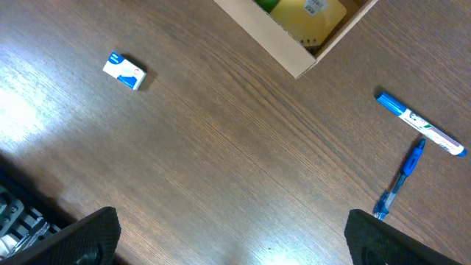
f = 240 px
Query: With y growing downward, would a filter keeping objects whose y is smaller than the y of the blue pen at (385, 202) keep the blue-capped marker at (393, 105)?
Result: Yes.
Query: Would swinging the camera right bring the blue pen at (385, 202) closer to the middle of the image?
Result: Yes.
